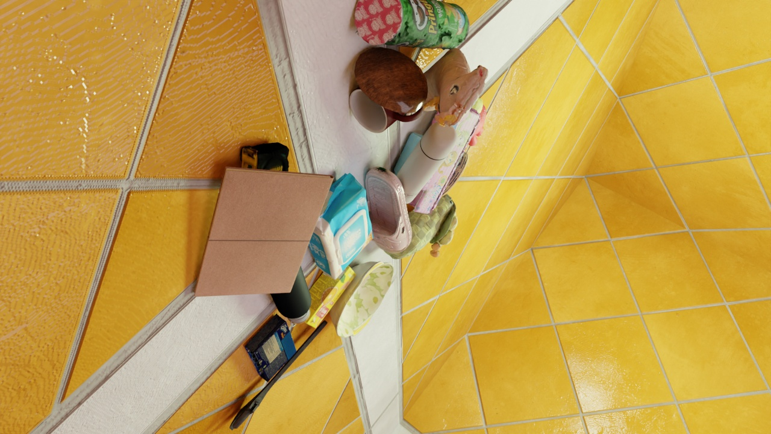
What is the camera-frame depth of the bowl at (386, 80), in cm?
77.8
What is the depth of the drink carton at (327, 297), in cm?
107.1
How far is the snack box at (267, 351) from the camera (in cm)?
102.5
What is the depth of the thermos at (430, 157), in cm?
94.7
